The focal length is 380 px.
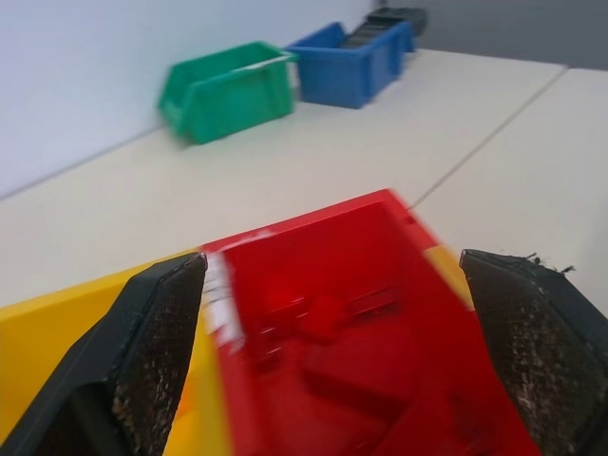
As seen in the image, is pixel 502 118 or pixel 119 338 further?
pixel 502 118

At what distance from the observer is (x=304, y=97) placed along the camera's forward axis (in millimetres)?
613

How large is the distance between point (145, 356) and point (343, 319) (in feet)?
0.664

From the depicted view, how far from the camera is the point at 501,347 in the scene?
0.082 meters

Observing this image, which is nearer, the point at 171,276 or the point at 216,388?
the point at 171,276

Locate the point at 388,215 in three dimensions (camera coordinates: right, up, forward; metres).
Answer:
(0.052, 0.009, 0.233)

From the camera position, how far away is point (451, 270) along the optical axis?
0.613ft

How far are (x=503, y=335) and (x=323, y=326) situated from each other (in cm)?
17.5

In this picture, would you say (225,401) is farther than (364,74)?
No

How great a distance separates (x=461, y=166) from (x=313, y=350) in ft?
0.916

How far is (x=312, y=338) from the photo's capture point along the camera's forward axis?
0.249 metres

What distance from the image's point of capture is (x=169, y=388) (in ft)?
0.243

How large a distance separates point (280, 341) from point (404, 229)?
114 millimetres

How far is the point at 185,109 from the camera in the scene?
53.7cm

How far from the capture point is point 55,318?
22.1 cm

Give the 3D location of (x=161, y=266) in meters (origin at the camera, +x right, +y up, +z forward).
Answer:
(-0.032, -0.008, 0.084)

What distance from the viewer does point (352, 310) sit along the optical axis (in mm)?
263

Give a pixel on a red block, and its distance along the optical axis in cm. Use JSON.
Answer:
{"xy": [328, 314], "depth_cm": 25.5}
